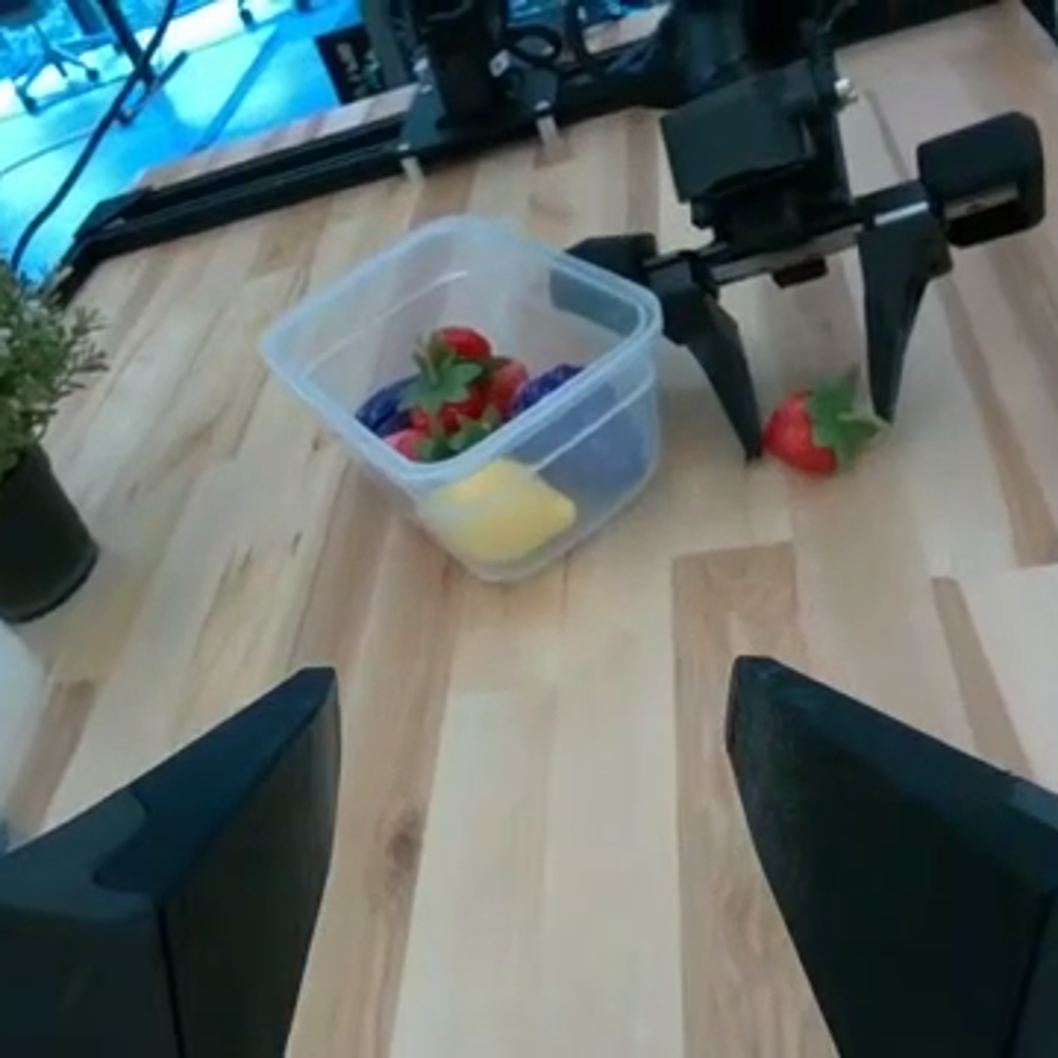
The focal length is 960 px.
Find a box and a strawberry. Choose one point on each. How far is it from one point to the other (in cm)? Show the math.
Box: at (512, 501), depth: about 35.9 cm
Strawberry: at (821, 430), depth: about 37.4 cm
Gap in the image plane: about 12.6 cm
Depth gap = 37.4 - 35.9 = 1.5 cm
Total distance = sqrt(gap in the image plane^2 + depth gap^2) = sqrt(12.6^2 + 1.5^2) = 12.7 cm
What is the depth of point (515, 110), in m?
0.697
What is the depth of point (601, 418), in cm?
35.6
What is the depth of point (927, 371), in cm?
40.2
